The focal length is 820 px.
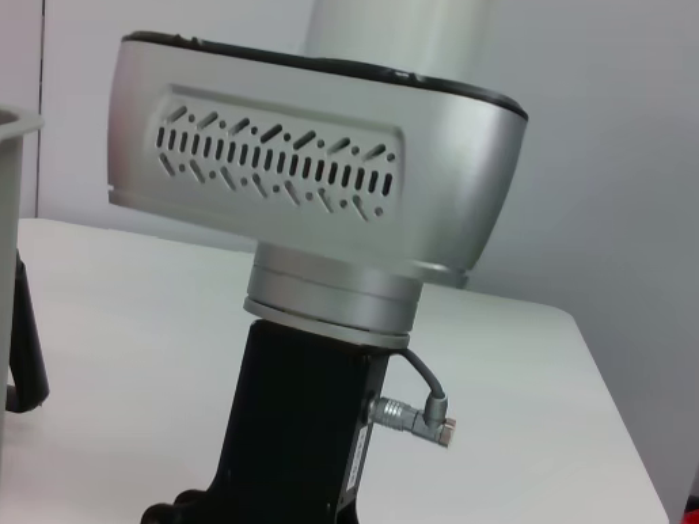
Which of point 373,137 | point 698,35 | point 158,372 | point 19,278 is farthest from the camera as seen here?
point 698,35

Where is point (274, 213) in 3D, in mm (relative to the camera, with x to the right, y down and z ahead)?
(-19, -13, 215)

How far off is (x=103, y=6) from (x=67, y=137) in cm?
14.2

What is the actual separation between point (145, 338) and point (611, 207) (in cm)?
49.0

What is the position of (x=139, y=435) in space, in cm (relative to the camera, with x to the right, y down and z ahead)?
(-12.1, 10.0, 47.4)

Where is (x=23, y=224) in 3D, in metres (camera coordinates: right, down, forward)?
(-0.334, -0.038, 0.840)

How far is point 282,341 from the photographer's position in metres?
0.236

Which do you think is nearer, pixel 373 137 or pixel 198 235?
pixel 373 137

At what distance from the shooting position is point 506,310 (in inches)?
32.01

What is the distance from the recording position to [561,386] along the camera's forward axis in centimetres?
64.6

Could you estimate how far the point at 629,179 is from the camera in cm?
83.7

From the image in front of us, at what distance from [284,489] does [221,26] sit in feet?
2.207

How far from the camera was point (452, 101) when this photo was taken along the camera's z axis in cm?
20.3

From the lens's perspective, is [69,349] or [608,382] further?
[608,382]

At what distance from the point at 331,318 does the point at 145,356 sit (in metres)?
0.377

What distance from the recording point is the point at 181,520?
250 millimetres

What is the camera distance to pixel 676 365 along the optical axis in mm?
884

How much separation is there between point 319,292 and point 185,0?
0.674 meters

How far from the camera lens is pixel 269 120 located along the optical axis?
212mm

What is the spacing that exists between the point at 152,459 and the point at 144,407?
0.198ft

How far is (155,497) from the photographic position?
41.7cm

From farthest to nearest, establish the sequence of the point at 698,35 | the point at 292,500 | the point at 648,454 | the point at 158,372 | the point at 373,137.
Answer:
the point at 648,454 > the point at 698,35 > the point at 158,372 > the point at 292,500 > the point at 373,137
